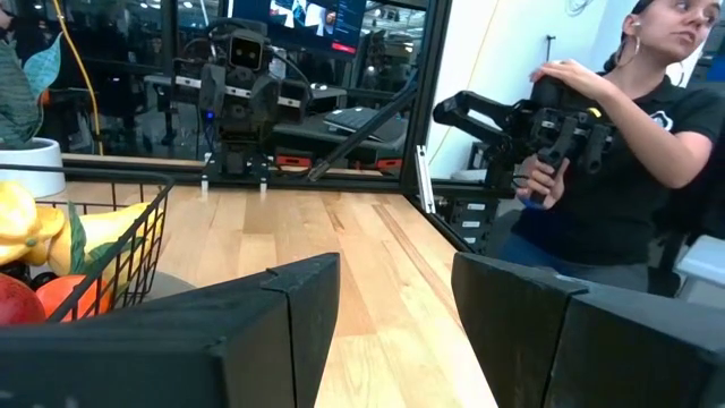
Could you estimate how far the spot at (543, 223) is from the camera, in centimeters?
approximately 88.2 cm
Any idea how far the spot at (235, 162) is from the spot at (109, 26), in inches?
approximately 81.3 in
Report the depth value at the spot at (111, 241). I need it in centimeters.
approximately 31.9 cm
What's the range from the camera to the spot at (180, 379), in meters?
approximately 0.039 m
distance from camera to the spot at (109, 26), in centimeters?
approximately 208.9 cm
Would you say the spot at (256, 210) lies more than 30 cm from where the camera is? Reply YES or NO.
YES
